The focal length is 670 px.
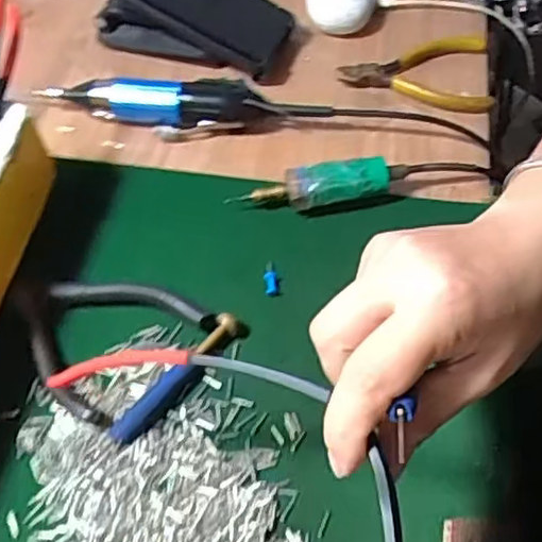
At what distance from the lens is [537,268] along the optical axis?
9.61 inches

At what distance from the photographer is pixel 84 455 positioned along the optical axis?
361 millimetres

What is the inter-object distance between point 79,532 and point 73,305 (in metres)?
0.126

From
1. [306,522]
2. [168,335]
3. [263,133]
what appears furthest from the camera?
[263,133]

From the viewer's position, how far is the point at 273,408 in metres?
0.368

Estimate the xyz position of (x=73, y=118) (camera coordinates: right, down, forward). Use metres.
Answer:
(-0.149, -0.117, 0.516)

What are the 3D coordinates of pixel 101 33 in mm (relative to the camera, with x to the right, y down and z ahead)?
(-142, -200, 560)

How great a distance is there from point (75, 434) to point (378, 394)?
0.202 meters

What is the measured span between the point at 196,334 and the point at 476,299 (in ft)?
0.672

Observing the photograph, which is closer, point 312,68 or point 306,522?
point 306,522

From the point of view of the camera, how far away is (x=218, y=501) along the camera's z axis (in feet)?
1.125

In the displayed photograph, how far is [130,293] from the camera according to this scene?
40.5 cm

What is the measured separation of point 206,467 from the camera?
1.158ft

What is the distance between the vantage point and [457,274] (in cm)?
22.5

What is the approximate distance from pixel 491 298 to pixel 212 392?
19.1cm

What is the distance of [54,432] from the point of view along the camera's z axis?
0.368 metres

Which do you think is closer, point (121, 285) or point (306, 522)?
point (306, 522)

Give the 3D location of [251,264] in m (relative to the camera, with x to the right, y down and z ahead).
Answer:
(-0.012, -0.005, 0.427)

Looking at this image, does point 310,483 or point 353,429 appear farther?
point 310,483

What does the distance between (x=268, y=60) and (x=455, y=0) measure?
194mm

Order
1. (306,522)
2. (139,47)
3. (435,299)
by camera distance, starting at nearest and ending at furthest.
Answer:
1. (435,299)
2. (306,522)
3. (139,47)

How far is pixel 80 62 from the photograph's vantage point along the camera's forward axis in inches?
21.54

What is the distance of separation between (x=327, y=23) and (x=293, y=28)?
0.098ft
